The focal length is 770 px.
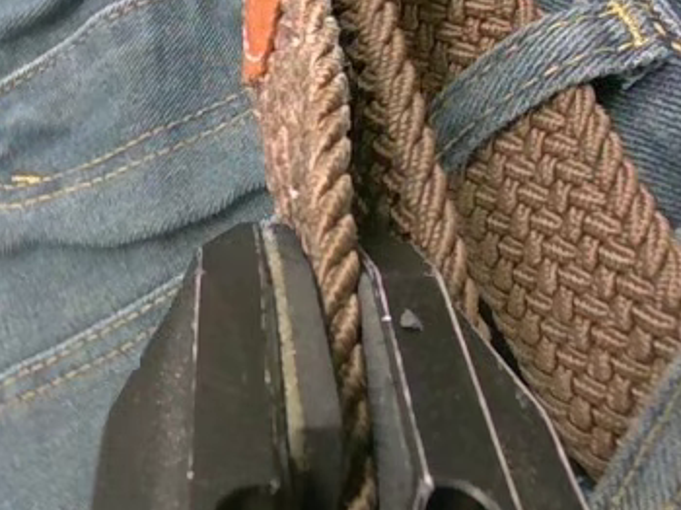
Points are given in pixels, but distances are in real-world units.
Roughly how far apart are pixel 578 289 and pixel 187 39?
0.293ft

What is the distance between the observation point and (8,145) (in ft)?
0.524

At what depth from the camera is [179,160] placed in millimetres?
147

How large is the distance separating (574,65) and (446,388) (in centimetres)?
5.6

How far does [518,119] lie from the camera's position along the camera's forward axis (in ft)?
0.338

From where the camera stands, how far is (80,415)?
6.06 inches

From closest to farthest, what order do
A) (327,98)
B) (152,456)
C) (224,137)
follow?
1. (152,456)
2. (327,98)
3. (224,137)

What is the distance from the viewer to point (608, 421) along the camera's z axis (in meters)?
0.097

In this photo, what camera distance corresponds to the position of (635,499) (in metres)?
0.097

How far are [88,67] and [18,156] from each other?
2.7 centimetres

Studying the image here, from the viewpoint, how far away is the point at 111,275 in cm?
15.4

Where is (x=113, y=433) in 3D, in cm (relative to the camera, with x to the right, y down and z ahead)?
(-1.9, 1.5, 6.4)

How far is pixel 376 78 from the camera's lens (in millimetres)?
91

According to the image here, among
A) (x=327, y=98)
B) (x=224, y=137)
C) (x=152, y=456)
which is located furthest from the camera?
(x=224, y=137)

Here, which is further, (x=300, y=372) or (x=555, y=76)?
(x=555, y=76)

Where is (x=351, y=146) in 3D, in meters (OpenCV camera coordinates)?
(0.001, -0.013, 0.091)

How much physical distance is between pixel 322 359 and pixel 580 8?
0.068m

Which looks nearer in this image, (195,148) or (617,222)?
(617,222)

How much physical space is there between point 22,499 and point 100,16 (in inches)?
3.95

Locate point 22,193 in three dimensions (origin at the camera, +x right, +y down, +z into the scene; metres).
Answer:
(-0.068, -0.013, 0.158)

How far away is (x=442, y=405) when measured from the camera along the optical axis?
6.4 cm

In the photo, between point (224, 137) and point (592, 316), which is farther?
point (224, 137)
